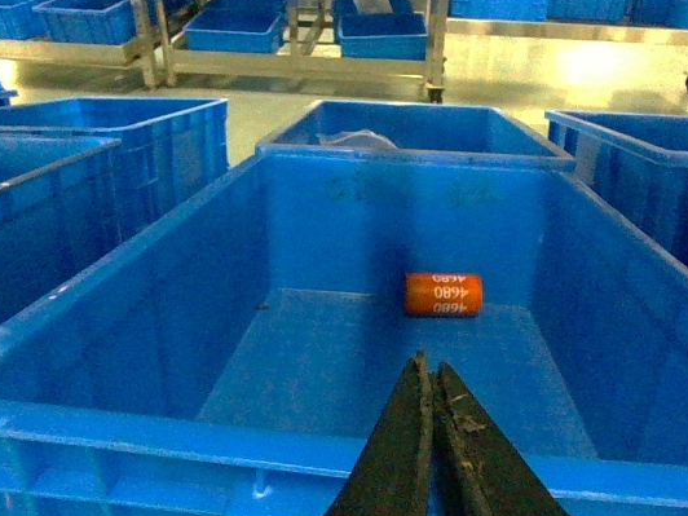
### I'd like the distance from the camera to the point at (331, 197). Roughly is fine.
54 cm from the camera.

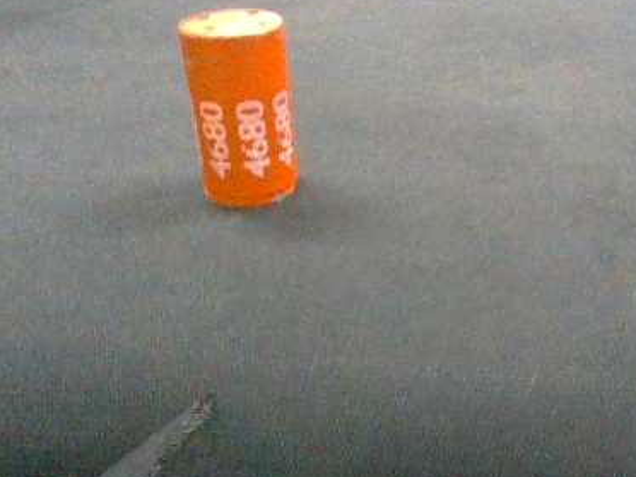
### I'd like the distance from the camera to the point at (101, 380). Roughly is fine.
24 cm from the camera.

